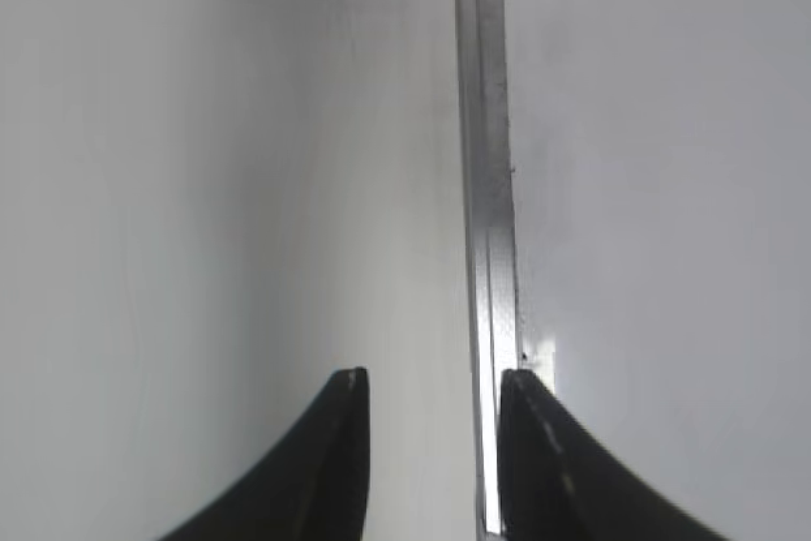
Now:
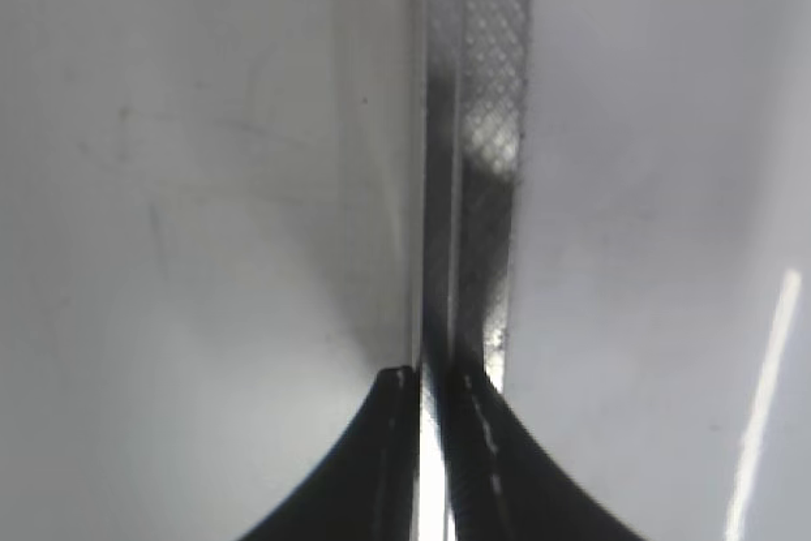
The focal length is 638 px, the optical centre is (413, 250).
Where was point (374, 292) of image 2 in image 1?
[479, 90]
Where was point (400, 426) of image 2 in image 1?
on the gripper
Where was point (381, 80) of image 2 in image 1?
[480, 7]
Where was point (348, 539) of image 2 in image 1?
on the gripper
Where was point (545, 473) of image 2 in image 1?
on the gripper
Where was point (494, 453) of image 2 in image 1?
on the gripper
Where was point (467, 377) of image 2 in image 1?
on the gripper
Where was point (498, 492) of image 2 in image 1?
on the gripper
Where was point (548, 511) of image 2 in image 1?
on the gripper
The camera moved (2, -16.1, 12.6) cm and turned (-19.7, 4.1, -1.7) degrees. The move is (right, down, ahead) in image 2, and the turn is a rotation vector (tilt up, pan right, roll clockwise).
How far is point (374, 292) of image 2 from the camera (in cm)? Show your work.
Same point in image 1: (479, 90)
Lens distortion: small
Without the rotation = (479, 90) rotated by (19.7, -4.1, 1.7) degrees = (449, -173)
Parallax in y = -173 - 292 = -465 px
Pixels from centre = -173 - 250 = -423 px
Depth = (focal length × move down - pixels from centre × move ahead) / parallax = (638 × (-16.1) - (-423) × 12.6) / (-465) = (-10271.8 - (-5329.8)) / (-465) = -4942 / (-465) = 10.6 cm
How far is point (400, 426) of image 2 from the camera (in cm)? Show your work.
Same point in image 1: it moves with the camera, so can't triangulate
Estimated depth ≈ 9.4 cm
